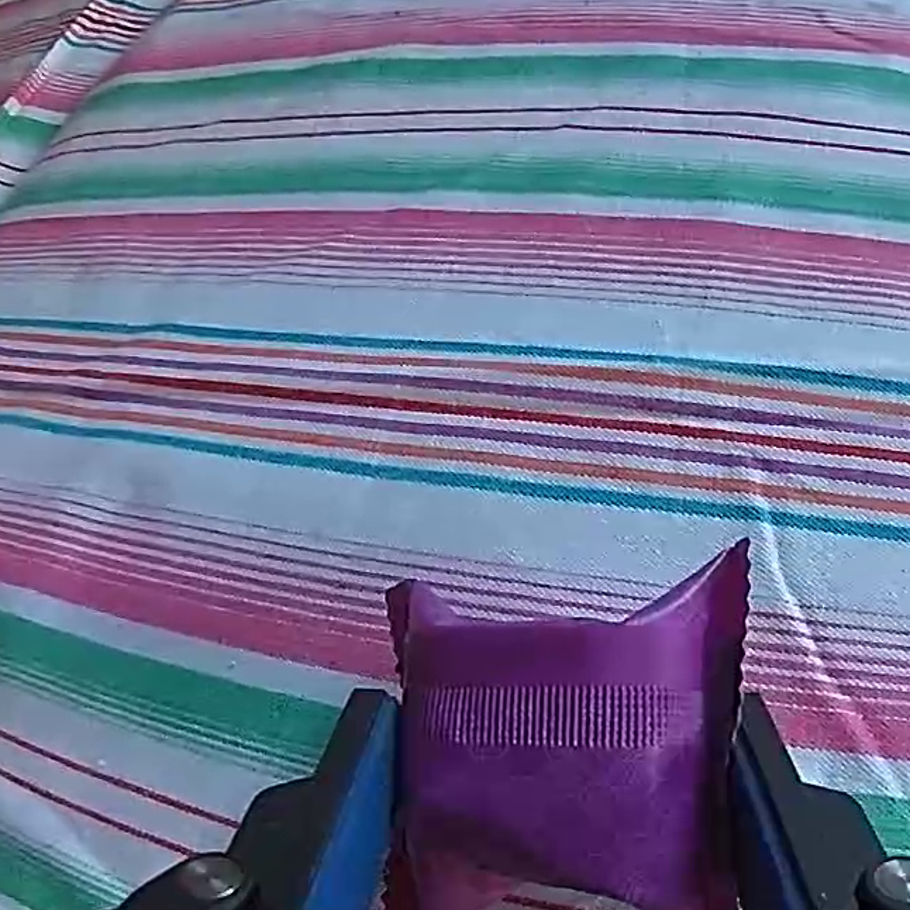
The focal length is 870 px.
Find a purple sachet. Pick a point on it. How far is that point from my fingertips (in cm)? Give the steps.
Where the fingertips would meet: pixel (560, 723), depth: about 12.9 cm
Purple sachet: pixel (559, 747), depth: about 10.5 cm
Forward = object depth - fingertip depth = 10.5 - 12.9 = -2.4 cm
Right of the fingertips: about 0.0 cm
Down from the fingertips: about -0.4 cm
Distance = sqrt(forward^2 + right^2 + down^2) = sqrt((-2.4)^2 + 0.0^2 + (-0.4)^2) = 2.4 cm
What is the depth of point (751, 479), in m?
0.153
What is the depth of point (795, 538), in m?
0.146
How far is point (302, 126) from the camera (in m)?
0.221
